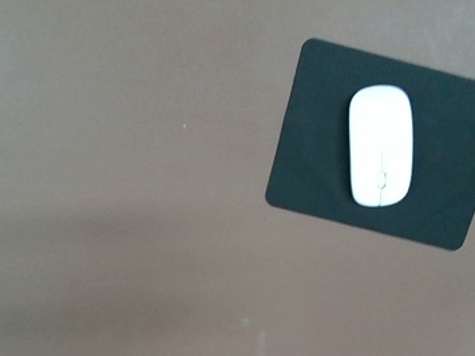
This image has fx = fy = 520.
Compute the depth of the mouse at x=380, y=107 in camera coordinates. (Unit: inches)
18.8 inches
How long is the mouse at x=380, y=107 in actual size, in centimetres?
11.4 centimetres
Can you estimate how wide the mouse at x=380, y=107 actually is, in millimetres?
59 millimetres
